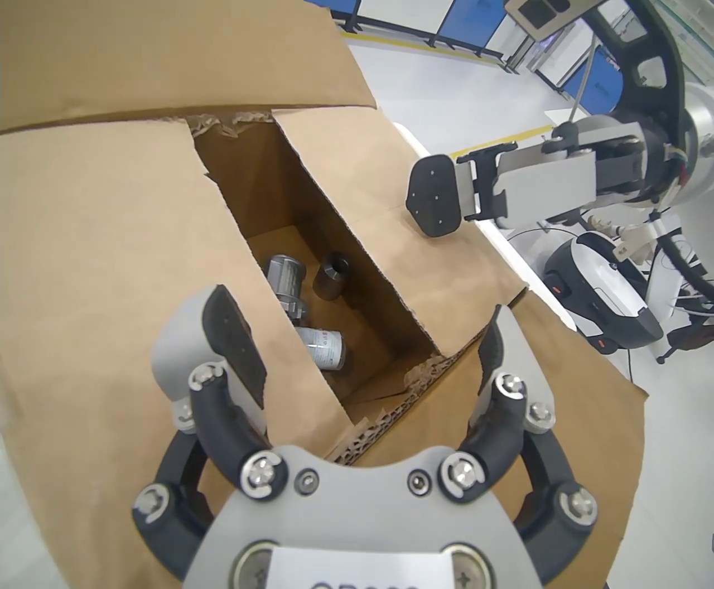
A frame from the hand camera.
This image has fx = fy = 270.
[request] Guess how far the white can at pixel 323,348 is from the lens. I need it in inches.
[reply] 9.9 in
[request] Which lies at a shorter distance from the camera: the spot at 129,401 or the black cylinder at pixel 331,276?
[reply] The spot at 129,401
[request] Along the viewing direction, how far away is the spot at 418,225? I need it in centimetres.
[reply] 20.9 cm
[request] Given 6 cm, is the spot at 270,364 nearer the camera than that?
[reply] No
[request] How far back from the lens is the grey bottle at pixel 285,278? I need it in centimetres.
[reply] 27.2 cm
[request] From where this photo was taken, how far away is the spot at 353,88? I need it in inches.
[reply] 10.0 in
